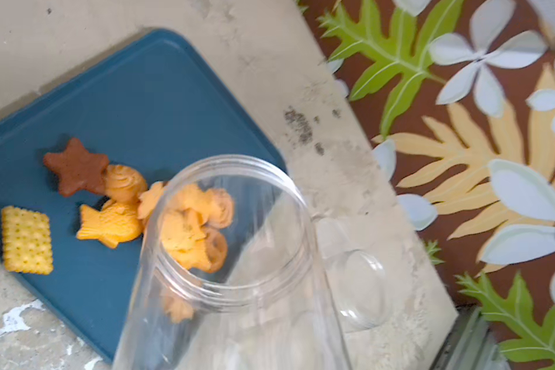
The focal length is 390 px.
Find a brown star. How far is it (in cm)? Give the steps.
Position in the image: (76, 165)
Edges: (67, 144), (93, 192)
Size in the image = sqrt((93 - 67)**2 + (192 - 144)**2) = 55 px
Physical size ~ 4.3 cm
Depth = focal length * physical size / size in the image = 390 * 4.3 / 55 = 30.5 cm
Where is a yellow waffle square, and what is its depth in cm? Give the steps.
Position in the image: (25, 226)
Edges: (26, 210), (28, 272)
Size in the image = sqrt((28 - 26)**2 + (272 - 210)**2) = 62 px
Physical size ~ 4.5 cm
Depth = focal length * physical size / size in the image = 390 * 4.5 / 62 = 28.3 cm
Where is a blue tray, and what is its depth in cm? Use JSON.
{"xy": [151, 109], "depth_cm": 40.2}
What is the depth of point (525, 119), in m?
0.56
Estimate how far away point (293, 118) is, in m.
0.55
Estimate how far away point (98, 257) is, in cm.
32.1
